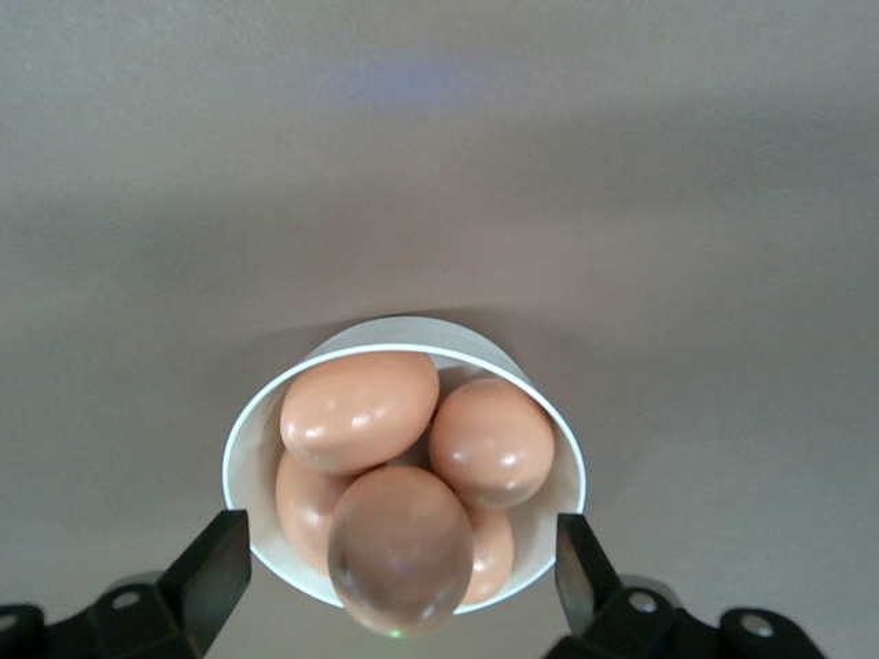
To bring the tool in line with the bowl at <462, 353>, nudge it right.
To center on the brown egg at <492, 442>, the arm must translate right.
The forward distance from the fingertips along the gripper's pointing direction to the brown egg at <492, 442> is 6 mm.
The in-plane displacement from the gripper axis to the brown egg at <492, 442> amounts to 26 mm right and 24 mm up.
